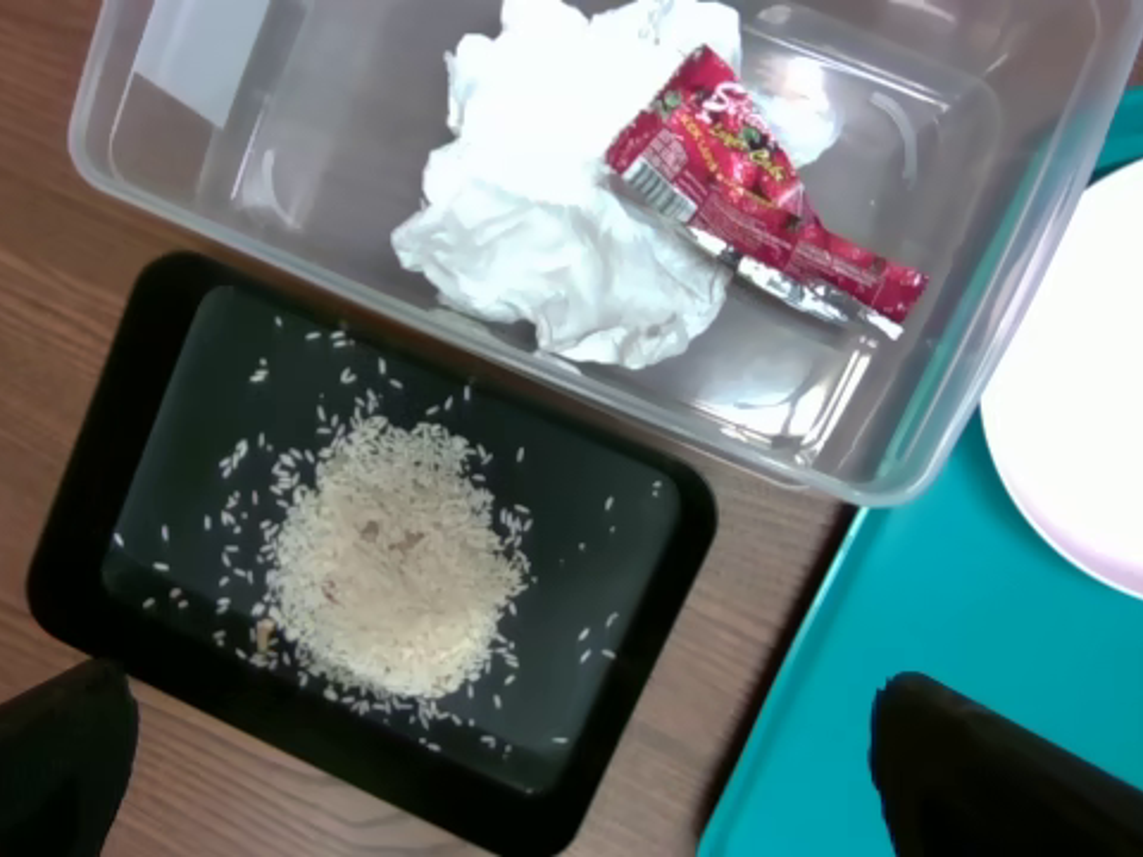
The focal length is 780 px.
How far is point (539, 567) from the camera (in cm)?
36.0
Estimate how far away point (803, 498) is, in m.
0.348
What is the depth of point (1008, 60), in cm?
31.7
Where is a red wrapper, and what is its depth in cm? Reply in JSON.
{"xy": [698, 155], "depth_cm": 31.3}
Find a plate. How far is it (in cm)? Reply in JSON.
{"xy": [1127, 393], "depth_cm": 32.4}
